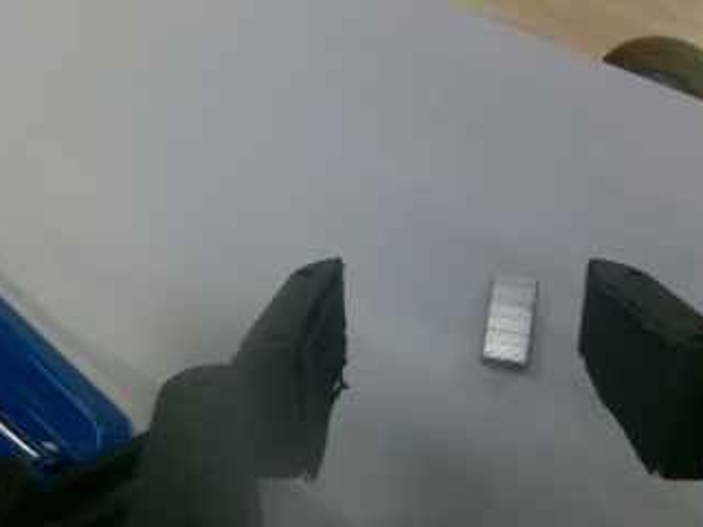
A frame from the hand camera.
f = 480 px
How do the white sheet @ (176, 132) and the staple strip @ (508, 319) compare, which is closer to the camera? the staple strip
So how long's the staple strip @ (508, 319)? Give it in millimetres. about 25 millimetres
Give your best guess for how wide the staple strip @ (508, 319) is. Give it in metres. about 0.012 metres
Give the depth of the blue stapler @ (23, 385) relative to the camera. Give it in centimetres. about 13.0 centimetres
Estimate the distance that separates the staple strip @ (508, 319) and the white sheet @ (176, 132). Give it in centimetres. about 13.3 centimetres
